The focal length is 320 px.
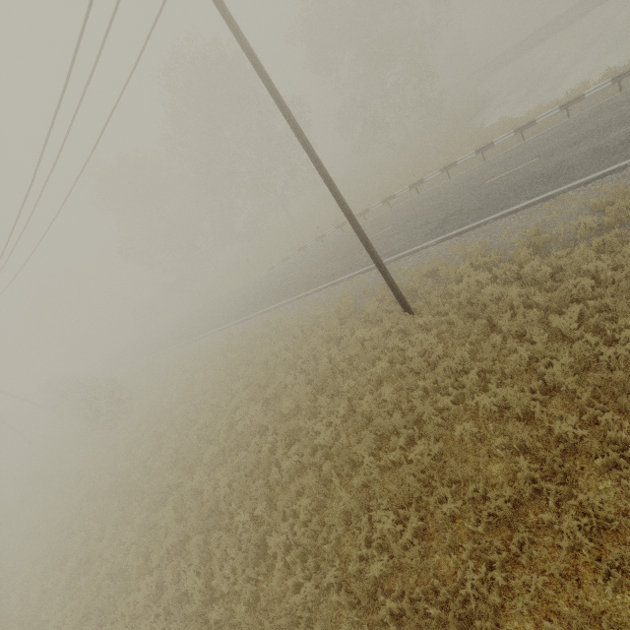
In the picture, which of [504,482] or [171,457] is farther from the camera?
[171,457]

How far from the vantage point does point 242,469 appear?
35.1 ft

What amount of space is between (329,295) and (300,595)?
12863 millimetres

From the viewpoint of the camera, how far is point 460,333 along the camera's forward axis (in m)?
9.64

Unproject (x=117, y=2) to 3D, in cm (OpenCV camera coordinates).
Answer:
(-494, -783, 789)

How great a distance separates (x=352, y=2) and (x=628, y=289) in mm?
33690

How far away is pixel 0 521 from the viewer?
66.9 feet

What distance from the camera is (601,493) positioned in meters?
5.39

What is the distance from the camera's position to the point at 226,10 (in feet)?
24.5

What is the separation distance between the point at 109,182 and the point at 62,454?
93.0 ft

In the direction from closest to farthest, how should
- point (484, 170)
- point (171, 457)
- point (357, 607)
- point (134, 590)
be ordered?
point (357, 607), point (134, 590), point (171, 457), point (484, 170)

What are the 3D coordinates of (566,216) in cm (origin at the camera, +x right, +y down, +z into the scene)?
(871, -343, 1091)

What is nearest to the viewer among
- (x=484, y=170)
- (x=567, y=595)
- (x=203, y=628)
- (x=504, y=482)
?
(x=567, y=595)

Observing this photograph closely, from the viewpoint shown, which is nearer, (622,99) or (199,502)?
(199,502)

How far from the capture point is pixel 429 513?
263 inches

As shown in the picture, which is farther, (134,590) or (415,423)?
(134,590)

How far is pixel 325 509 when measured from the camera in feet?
26.8

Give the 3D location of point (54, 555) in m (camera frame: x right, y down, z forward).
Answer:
(-10.88, 10.06, 13.16)

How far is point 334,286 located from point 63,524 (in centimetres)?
1808

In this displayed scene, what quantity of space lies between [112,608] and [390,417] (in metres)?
10.2

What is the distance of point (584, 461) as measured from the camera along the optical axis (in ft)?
19.2

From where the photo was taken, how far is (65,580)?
11.8 m
